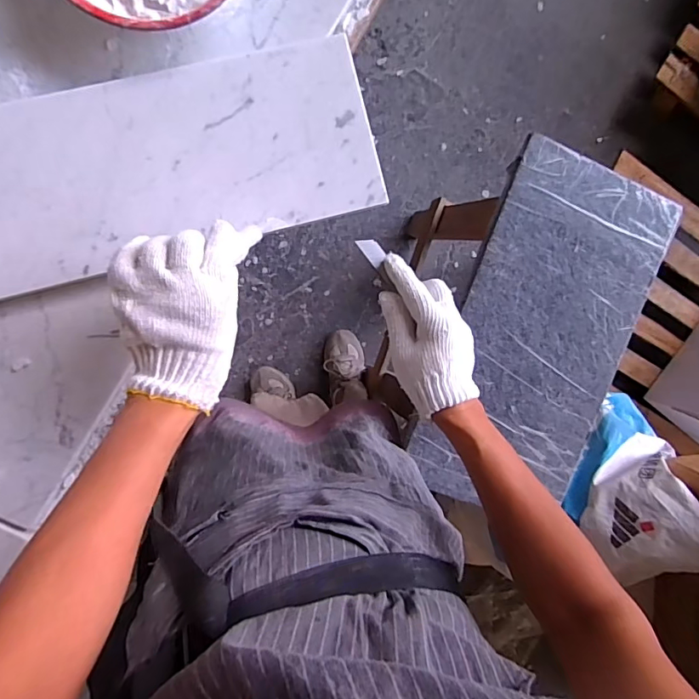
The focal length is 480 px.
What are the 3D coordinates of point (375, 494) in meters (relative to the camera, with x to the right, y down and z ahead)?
(0.025, 0.132, 0.441)

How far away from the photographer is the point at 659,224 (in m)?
0.645

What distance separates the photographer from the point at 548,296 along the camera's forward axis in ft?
2.134

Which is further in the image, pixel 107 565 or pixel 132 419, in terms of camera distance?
pixel 132 419

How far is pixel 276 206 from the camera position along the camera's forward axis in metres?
0.444

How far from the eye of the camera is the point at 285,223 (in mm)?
444

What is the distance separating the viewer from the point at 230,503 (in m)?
0.454

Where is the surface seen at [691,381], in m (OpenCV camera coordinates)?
(1.000, 0.093, 1.327)

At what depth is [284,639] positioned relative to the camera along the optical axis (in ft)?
0.967

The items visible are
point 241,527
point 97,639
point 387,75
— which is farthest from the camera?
point 387,75

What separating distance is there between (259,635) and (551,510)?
0.787 feet

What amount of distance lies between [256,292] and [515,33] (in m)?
0.978

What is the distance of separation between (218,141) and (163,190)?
0.214 feet

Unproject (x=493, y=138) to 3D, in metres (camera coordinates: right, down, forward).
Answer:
(0.384, -0.560, 1.238)

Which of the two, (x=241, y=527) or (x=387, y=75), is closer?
(x=241, y=527)

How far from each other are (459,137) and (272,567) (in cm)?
119.2

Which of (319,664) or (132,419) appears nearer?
(319,664)

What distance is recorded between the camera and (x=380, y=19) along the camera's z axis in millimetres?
1207

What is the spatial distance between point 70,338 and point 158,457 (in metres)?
0.189

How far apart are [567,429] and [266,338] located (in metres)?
0.806

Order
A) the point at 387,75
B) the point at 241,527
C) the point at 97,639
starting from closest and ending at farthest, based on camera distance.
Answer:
the point at 97,639 → the point at 241,527 → the point at 387,75

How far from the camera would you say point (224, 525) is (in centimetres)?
42.9

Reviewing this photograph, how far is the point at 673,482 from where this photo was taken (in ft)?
2.245
